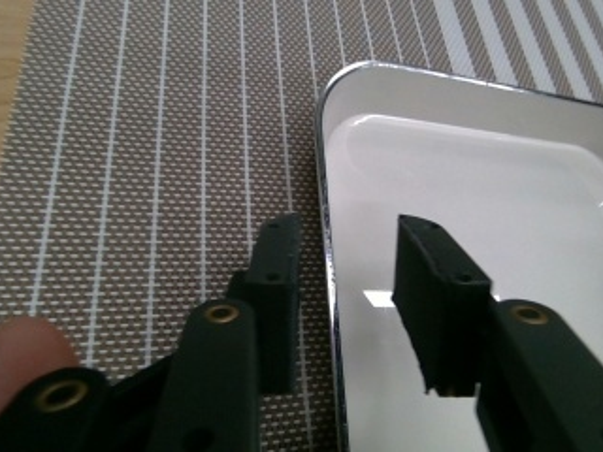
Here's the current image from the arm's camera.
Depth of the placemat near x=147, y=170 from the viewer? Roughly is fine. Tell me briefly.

The distance from the camera to the placemat near x=147, y=170 is 12 cm.

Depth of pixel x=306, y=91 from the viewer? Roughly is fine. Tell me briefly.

The distance from the camera to pixel x=306, y=91 is 14 cm.

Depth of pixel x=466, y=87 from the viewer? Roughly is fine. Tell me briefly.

The distance from the camera to pixel x=466, y=87 is 14 cm.

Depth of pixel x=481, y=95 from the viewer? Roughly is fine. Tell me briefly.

The distance from the camera to pixel x=481, y=95 is 15 cm.

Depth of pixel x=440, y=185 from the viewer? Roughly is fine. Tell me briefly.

The distance from the camera to pixel x=440, y=185 is 14 cm.

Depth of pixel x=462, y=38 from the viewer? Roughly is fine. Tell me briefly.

The distance from the camera to pixel x=462, y=38 is 18 cm.

